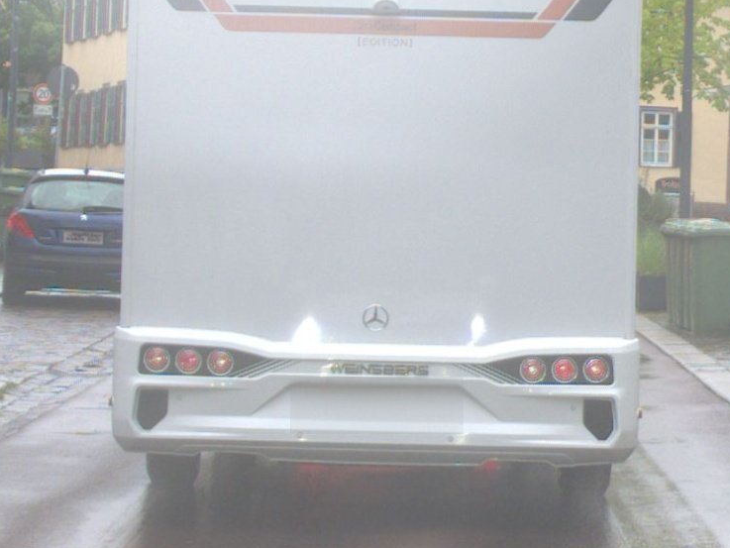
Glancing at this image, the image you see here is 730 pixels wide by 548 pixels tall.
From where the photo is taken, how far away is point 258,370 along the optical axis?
14.2m

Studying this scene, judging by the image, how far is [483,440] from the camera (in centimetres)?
1409

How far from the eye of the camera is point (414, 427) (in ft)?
46.4

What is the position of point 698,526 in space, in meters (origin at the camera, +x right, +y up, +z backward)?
(1.41, -1.06, -14.32)

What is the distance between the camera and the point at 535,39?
14.1 meters

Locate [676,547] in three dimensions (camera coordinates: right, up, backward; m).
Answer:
(1.29, -1.13, -14.05)

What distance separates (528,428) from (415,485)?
1.73 ft

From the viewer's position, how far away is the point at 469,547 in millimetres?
14076

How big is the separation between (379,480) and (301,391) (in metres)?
0.50

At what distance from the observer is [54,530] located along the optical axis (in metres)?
14.3

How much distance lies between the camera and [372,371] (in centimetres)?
1413

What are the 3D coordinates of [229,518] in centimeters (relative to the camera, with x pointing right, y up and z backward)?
(-56, -101, -1413)

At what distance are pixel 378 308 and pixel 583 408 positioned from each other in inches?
37.4

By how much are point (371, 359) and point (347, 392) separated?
17 cm

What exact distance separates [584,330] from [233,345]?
1467mm

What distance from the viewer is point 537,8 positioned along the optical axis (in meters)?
14.2

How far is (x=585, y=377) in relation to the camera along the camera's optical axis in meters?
13.8
